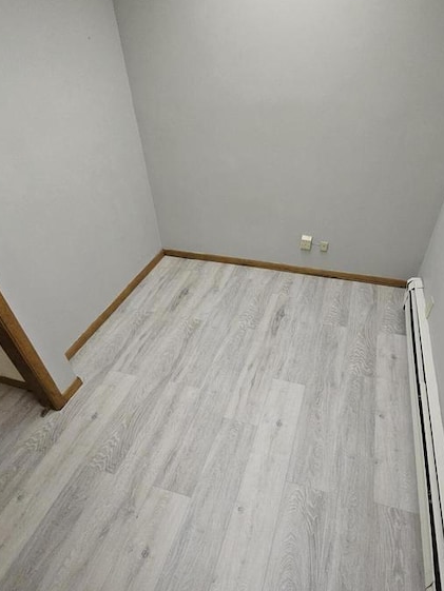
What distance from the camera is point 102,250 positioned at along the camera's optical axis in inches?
92.0

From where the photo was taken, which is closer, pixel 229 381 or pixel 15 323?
pixel 15 323

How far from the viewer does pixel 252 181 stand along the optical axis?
2443mm

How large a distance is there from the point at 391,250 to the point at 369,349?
772 mm

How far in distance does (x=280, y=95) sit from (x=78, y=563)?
2.47 m

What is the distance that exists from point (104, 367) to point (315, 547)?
4.74 ft

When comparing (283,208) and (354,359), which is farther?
(283,208)

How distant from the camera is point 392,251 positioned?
238 cm

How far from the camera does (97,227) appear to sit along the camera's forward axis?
7.43 ft

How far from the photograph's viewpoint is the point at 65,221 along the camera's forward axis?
2.02m

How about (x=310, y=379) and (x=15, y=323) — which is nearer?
(x=15, y=323)

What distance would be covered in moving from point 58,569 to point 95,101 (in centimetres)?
228

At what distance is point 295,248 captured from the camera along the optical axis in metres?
2.61

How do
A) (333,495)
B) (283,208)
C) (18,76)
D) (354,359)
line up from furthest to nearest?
(283,208) → (354,359) → (18,76) → (333,495)

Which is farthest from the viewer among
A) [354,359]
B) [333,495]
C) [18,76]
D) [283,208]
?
[283,208]

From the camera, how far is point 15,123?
1668 millimetres

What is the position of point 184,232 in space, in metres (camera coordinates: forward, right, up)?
(2.87, -0.30, 0.49)

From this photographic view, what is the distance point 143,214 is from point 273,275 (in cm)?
108

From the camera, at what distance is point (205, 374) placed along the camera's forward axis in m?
1.99

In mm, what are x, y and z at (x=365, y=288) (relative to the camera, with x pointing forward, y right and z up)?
(2515, 1052, 43)

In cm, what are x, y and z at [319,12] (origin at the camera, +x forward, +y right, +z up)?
(181, 49, 140)

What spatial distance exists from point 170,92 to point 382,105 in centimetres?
127

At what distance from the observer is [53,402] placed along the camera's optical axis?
184 centimetres
